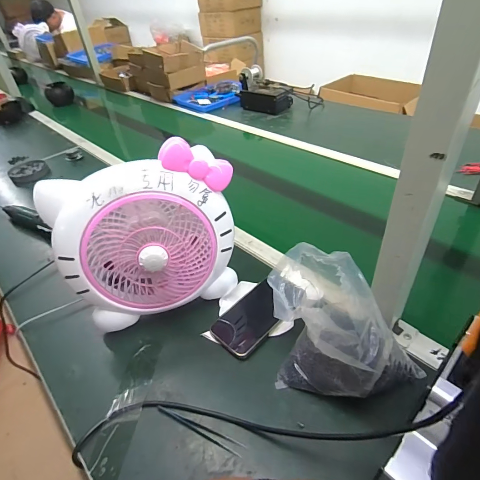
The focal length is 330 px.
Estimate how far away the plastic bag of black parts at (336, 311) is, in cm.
42.4
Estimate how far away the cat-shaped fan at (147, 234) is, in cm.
50.0
